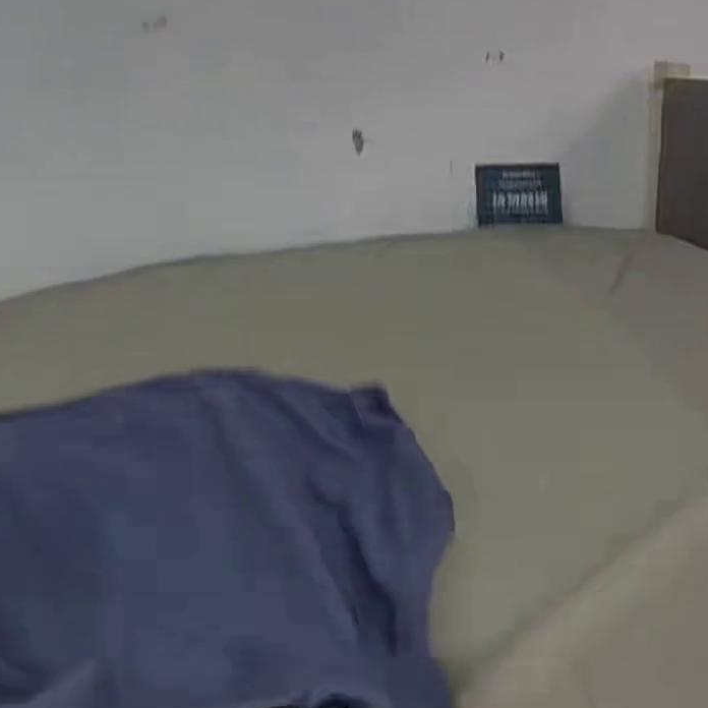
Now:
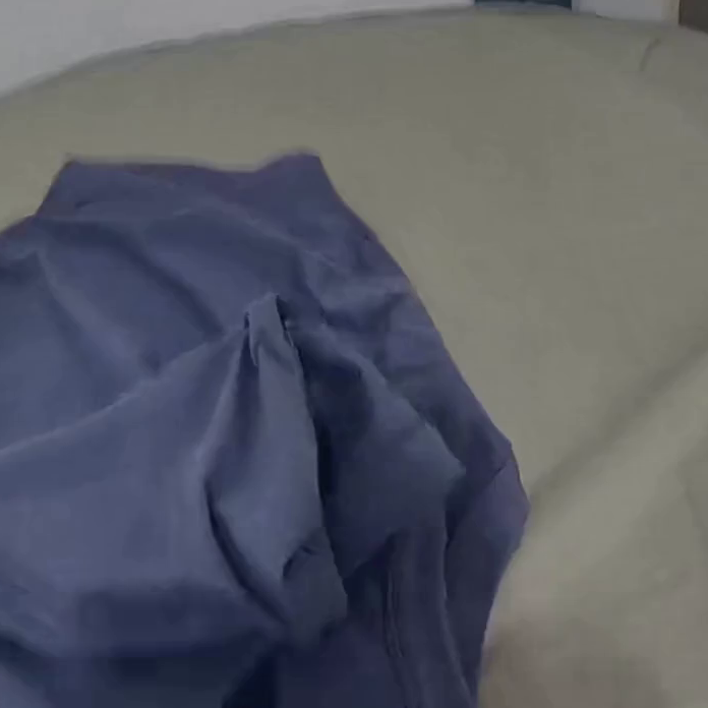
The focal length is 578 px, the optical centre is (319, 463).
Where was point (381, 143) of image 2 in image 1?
[392, 399]
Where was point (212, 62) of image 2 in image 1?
[256, 288]
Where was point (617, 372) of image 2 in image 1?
[540, 593]
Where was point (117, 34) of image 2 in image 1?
[172, 240]
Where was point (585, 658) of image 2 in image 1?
out of view
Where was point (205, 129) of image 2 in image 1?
[256, 370]
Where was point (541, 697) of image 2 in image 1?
out of view
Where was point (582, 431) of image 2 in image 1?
[510, 635]
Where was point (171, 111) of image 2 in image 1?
[226, 344]
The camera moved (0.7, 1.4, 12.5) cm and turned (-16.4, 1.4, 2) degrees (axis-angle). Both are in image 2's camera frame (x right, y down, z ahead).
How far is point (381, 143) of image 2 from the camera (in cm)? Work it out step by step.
In image 1: (392, 399)
Lens distortion: too large to triangulate
Depth ≈ 35.2 cm
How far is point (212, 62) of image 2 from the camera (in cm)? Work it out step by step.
In image 1: (256, 288)
Lens distortion: too large to triangulate
Depth ≈ 59.4 cm
